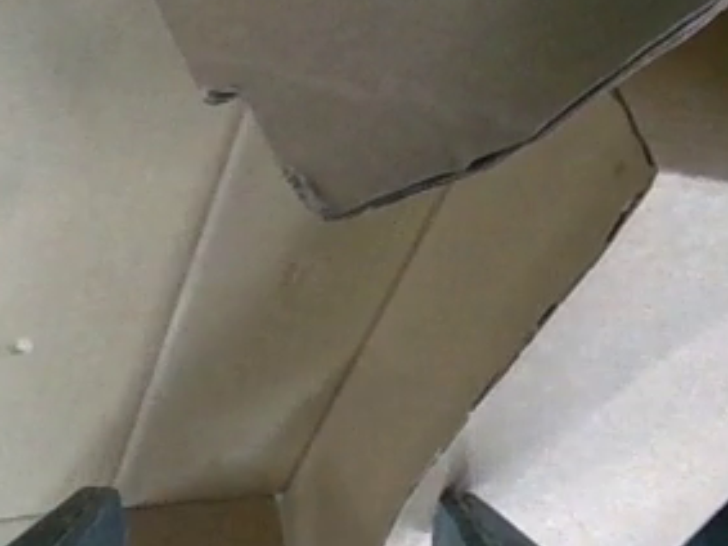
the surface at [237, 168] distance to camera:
0.206 meters.
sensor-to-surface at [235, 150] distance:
0.203 meters.
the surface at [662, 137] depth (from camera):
0.114 meters.
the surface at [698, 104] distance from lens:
0.121 meters.
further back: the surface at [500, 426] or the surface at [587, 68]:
The surface at [500, 426].
